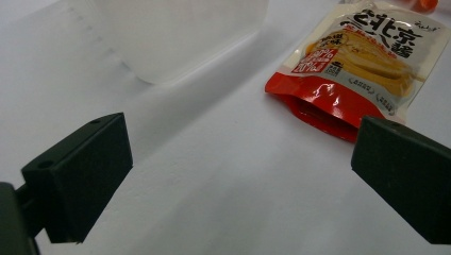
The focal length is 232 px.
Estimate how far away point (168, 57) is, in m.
0.166
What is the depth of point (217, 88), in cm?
18.0
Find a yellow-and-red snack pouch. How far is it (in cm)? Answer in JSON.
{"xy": [362, 64], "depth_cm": 16.1}
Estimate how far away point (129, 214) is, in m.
0.133
